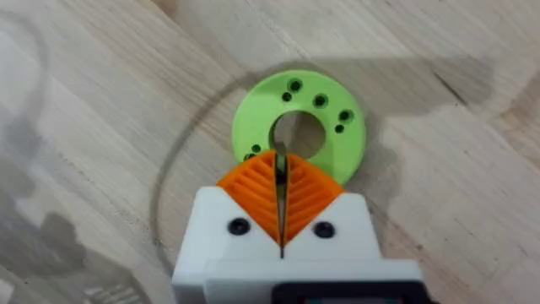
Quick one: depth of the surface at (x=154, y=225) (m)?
Roughly 0.244m.
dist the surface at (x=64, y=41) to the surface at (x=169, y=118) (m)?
I'd say 0.094m.
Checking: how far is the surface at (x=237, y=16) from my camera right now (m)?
Roughly 0.209m.
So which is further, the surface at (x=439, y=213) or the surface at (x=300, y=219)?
Looks like the surface at (x=439, y=213).
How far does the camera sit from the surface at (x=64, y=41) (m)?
Roughly 0.224m from the viewpoint.
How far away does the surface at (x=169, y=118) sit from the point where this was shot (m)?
Roughly 0.227m from the viewpoint.
